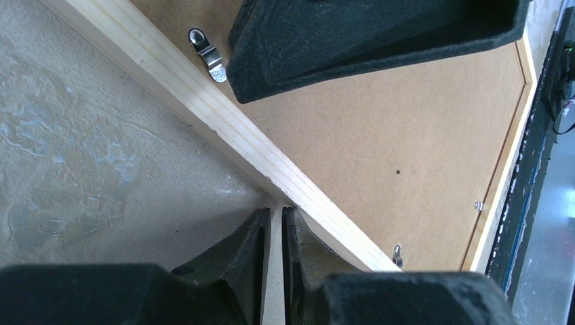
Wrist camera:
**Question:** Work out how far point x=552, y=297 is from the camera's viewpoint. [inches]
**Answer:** That's 22.5 in.

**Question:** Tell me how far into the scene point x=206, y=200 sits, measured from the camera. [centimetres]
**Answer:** Somewhere near 13.3 cm.

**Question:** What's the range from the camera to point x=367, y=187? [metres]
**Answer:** Maybe 0.190 m.

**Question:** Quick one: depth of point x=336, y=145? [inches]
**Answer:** Looks like 6.7 in.

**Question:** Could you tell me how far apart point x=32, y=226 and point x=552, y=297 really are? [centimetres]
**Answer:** 80.3 cm or so.

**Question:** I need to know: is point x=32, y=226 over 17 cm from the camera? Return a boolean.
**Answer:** False

